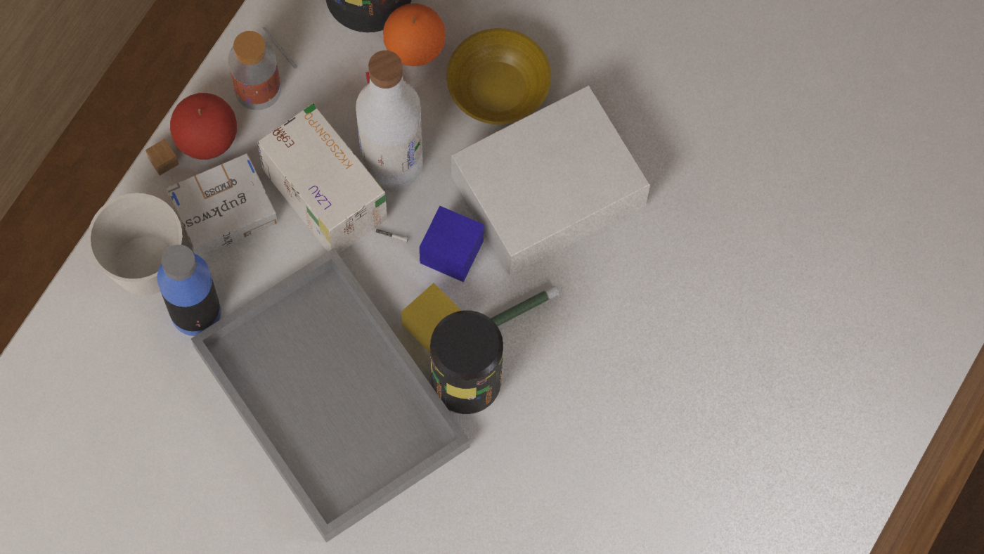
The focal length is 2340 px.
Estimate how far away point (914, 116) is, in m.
2.322
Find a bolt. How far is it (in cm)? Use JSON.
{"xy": [393, 235], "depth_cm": 226.8}
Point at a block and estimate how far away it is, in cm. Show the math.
Location: (451, 243)
Edge pixels: (439, 271), (463, 216)
Span in the image = sqrt((463 - 439)**2 + (271 - 216)**2) = 60 px
True span ~ 5.9 cm
Depth = focal length * true span / span in the image = 2340 * 5.9 / 60 = 230.1 cm
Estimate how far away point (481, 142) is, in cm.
224.5
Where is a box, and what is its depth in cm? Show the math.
Location: (549, 179)
Edge pixels: (476, 217), (622, 141)
Span in the image = sqrt((622 - 476)**2 + (217 - 141)**2) = 165 px
True span ~ 15.9 cm
Depth = focal length * true span / span in the image = 2340 * 15.9 / 165 = 225.5 cm
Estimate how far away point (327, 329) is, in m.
2.238
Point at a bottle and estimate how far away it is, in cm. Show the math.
Location: (188, 290)
Edge pixels: (163, 298), (212, 279)
Span in the image = sqrt((212 - 163)**2 + (298 - 279)**2) = 53 px
True span ~ 4.8 cm
Depth = focal length * true span / span in the image = 2340 * 4.8 / 53 = 211.9 cm
